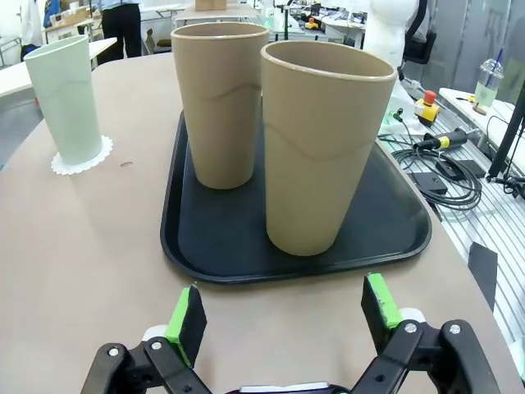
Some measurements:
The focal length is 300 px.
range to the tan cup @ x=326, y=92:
145 mm
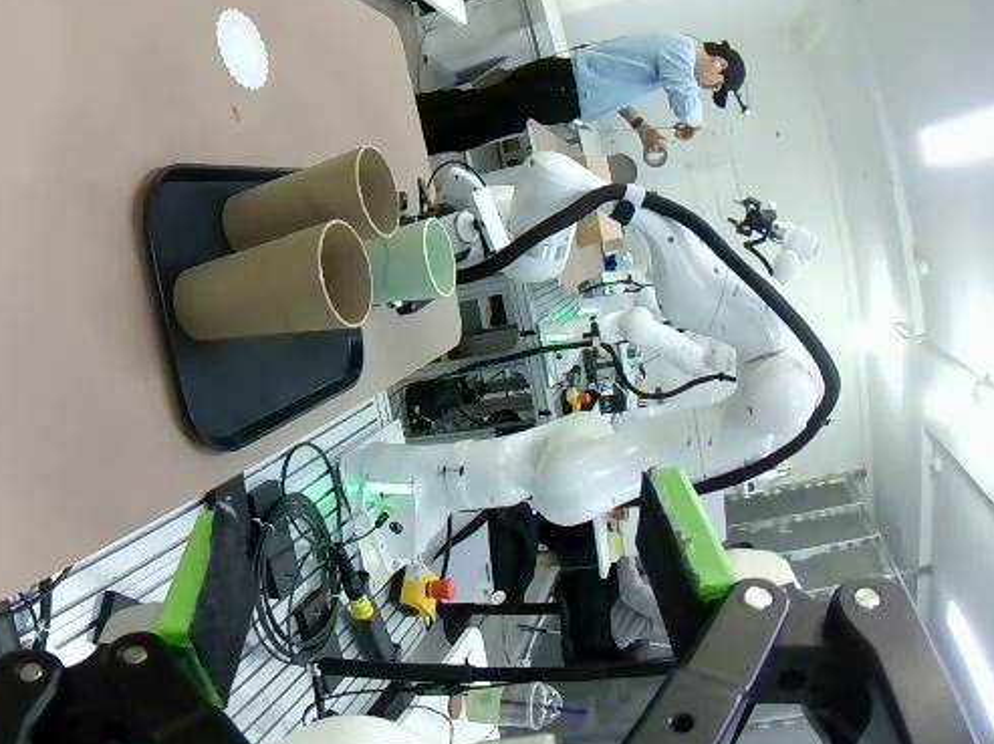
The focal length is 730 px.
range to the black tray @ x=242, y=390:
680 mm
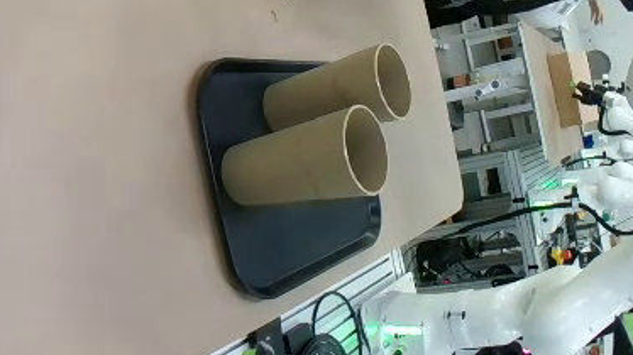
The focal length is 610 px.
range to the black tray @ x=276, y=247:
677 mm
